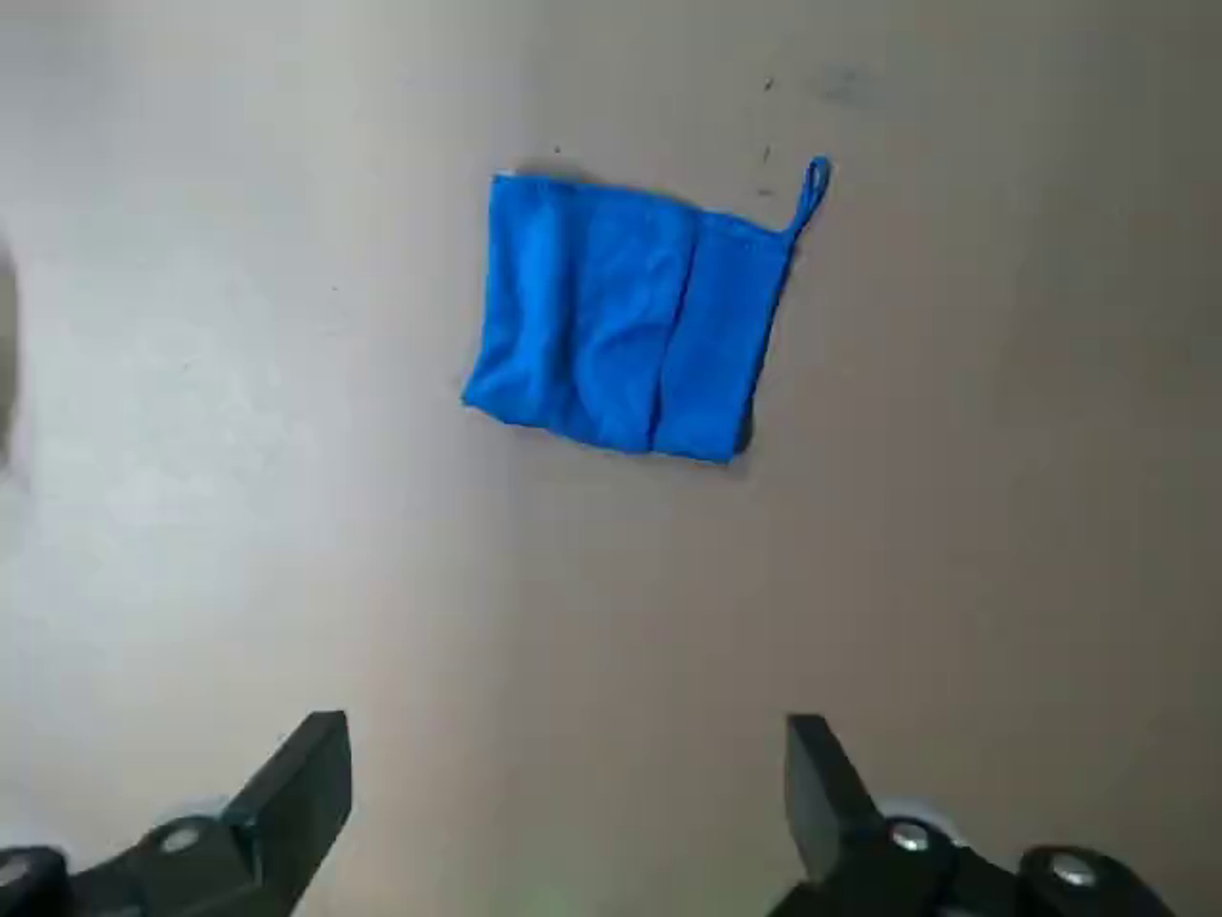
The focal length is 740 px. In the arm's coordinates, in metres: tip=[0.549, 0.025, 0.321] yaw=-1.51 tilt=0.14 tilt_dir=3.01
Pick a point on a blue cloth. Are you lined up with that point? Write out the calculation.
Blue cloth: pixel (631, 306)
Going straight down, the gripper lands at: (613, 426)
Error right in the picture ≈ 0.011 m
Error up in the picture ≈ 0.071 m
Picture right, in the arm's axes = (cos(yaw), sin(yaw)) = (cos(-1.51), sin(-1.51)) = (0.061, -0.998)
Picture up, in the arm's axes = (-sin(yaw), cos(yaw)) = (0.998, 0.061)
Move = error right * picture right + error up * picture up = 0.011 * (0.061, -0.998) + 0.071 * (0.998, 0.061) = (0.072, -0.007) m
New position = tip + move = (0.549, 0.025) + (0.072, -0.007) = (0.621, 0.018) m
Length of the move = sqrt(0.072^2 + (-0.007)^2) = 0.072 m
Lined up (within 0.02 m)? 0.072 >= 0.02, so no
